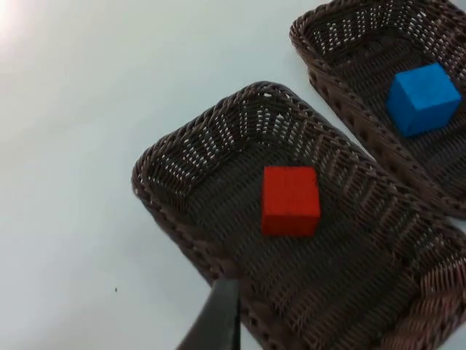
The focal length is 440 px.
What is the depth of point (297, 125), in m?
0.464
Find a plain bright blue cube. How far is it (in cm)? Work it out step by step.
Position in the image: (424, 98)
Opposite edges: (414, 69), (432, 129)
Span in the image = sqrt((432 - 414)**2 + (129 - 69)**2) = 63 px
True span ~ 6.6 cm
Depth = focal length * true span / span in the image = 440 * 6.6 / 63 = 46.1 cm
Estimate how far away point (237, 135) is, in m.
0.481
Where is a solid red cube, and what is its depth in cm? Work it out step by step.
Position in the image: (290, 189)
Opposite edges: (290, 235), (292, 167)
Span in the image = sqrt((292 - 290)**2 + (235 - 167)**2) = 68 px
True span ~ 6.5 cm
Depth = focal length * true span / span in the image = 440 * 6.5 / 68 = 42.1 cm
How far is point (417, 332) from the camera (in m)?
0.354
